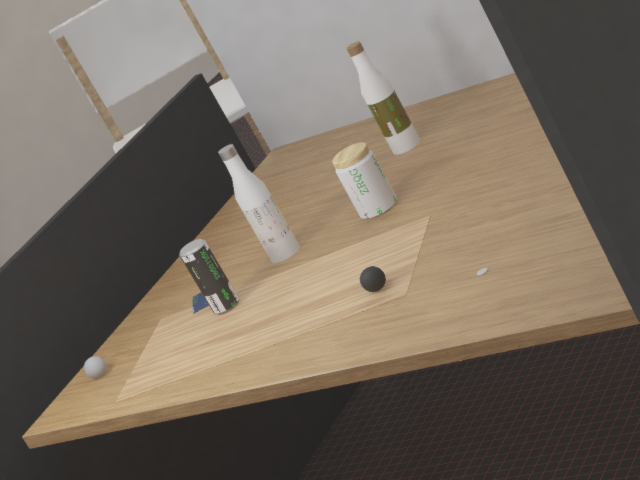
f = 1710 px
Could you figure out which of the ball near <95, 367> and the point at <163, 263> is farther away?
The point at <163, 263>
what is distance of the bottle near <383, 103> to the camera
Roughly 331 centimetres
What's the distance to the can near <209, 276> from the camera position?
Roughly 303 centimetres
